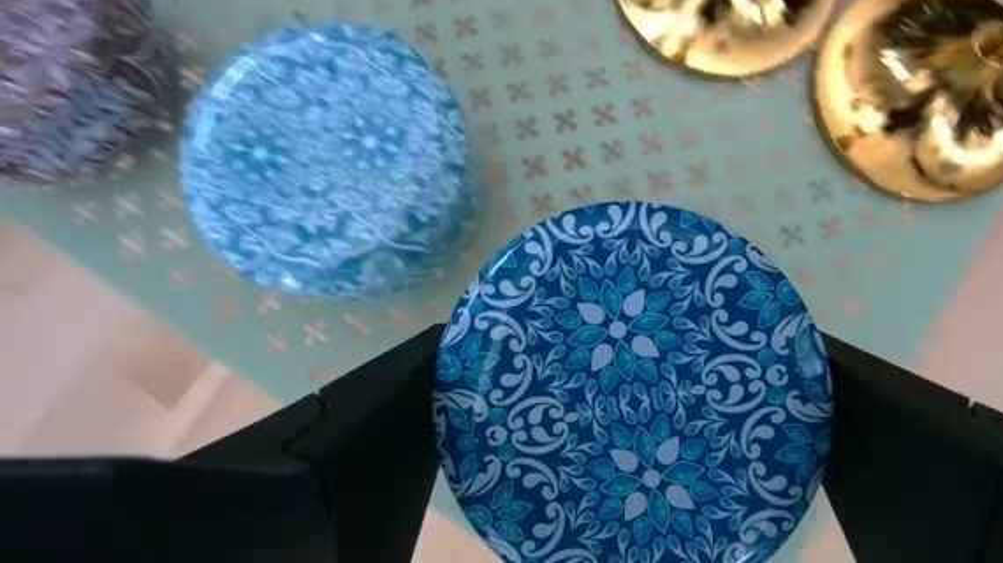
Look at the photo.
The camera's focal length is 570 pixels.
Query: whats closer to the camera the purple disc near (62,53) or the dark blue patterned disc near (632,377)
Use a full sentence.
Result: In the comparison between the purple disc near (62,53) and the dark blue patterned disc near (632,377), the closer to the camera is the dark blue patterned disc.
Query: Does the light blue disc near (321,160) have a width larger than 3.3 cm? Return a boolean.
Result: true
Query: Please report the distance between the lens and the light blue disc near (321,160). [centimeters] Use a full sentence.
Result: In camera coordinates, the light blue disc near (321,160) has a depth of 12.1 cm.
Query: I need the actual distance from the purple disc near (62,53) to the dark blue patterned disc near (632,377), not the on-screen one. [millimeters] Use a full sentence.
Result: The 3D distance between the purple disc near (62,53) and the dark blue patterned disc near (632,377) comes to 141 mm.
